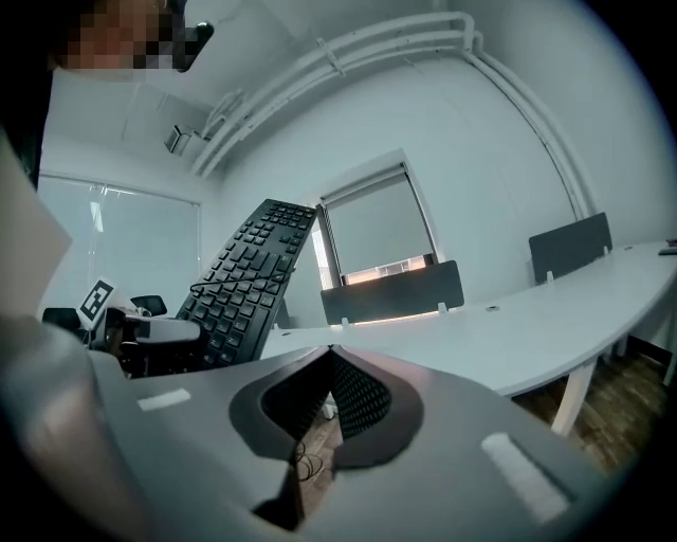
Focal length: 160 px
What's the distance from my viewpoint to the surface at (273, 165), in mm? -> Its depth is about 1301 mm.
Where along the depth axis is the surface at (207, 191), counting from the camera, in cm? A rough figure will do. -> 157 cm, roughly.
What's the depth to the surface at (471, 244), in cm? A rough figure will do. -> Its depth is about 68 cm.
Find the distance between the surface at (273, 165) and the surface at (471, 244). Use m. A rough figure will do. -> About 1.67 m.
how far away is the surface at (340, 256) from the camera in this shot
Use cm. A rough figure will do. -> 120 cm from the camera.
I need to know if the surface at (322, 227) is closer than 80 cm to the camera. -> No.
